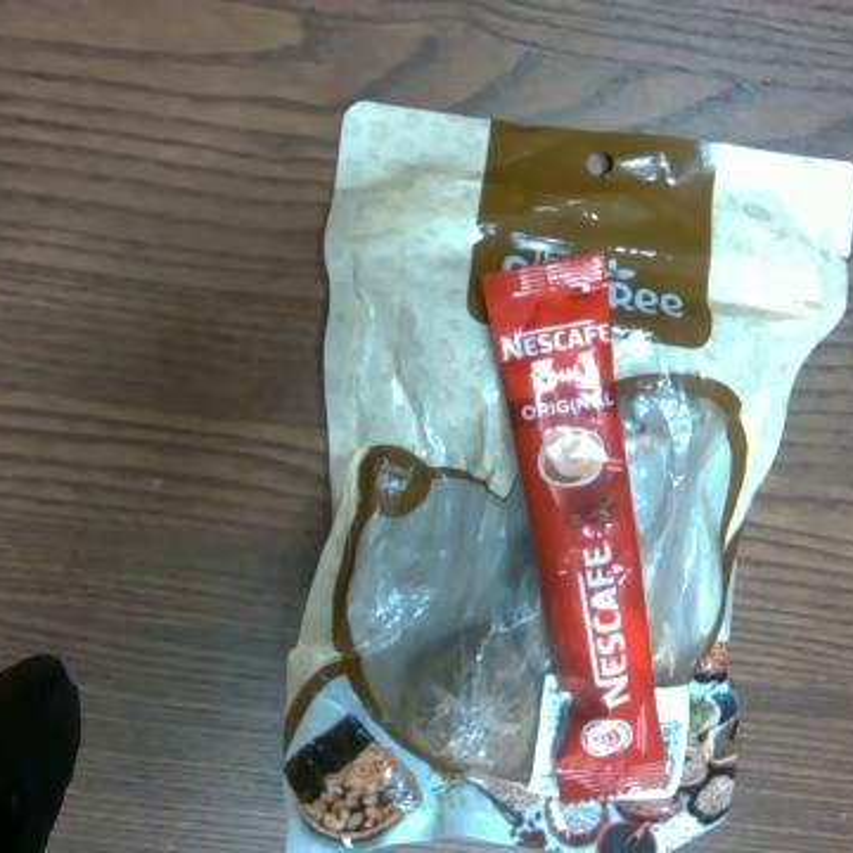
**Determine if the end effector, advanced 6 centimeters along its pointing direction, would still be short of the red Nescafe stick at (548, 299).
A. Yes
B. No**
A.

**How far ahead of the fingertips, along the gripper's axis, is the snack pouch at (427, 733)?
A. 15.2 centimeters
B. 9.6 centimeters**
B.

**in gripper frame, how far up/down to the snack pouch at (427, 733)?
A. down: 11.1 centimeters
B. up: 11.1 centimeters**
A.

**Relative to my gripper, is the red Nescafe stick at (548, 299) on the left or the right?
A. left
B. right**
B.

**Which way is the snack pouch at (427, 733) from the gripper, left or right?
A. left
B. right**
A.

